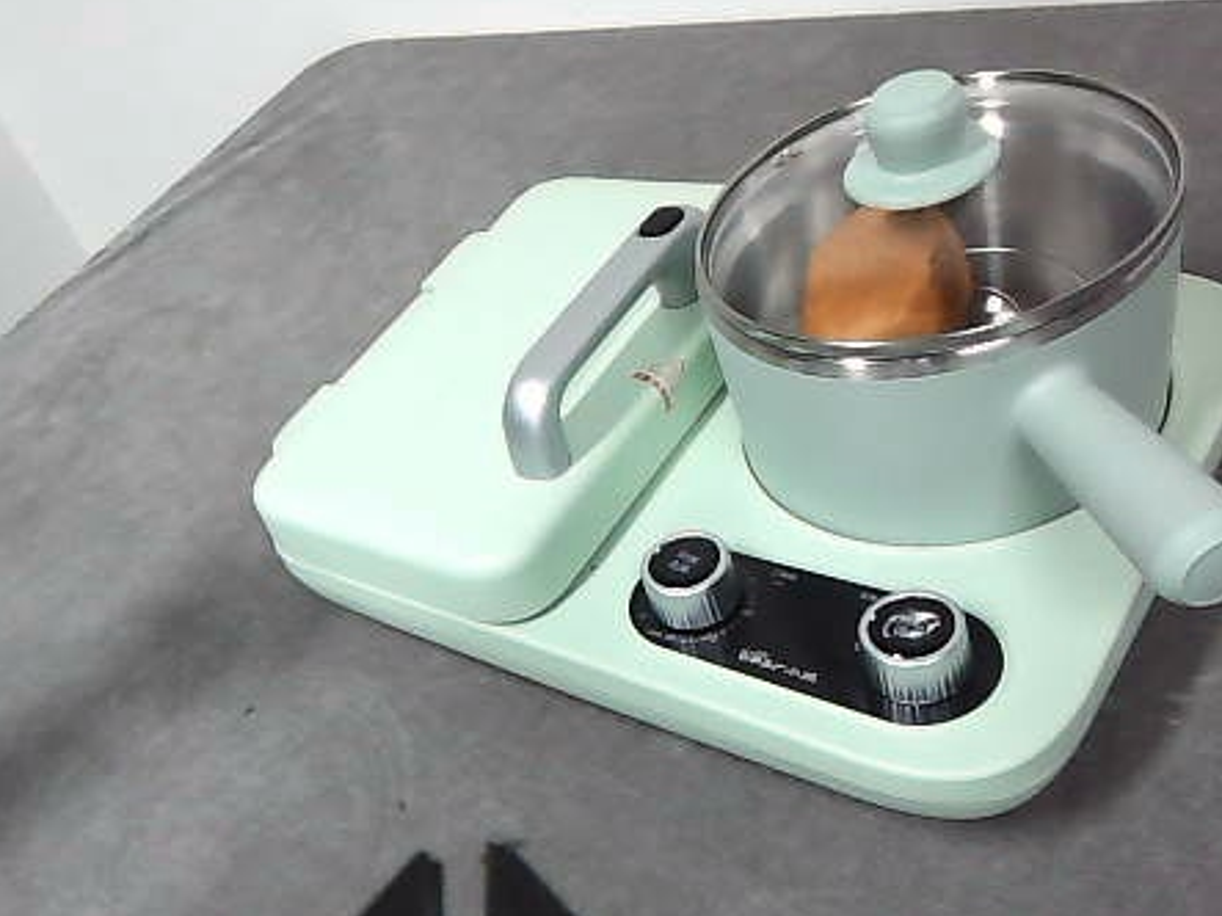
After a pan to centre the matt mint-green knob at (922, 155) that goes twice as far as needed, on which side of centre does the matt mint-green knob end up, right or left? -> Left.
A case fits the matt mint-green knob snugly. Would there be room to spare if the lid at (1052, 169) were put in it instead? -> No.
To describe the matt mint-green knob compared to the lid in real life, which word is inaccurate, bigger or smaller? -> Bigger.
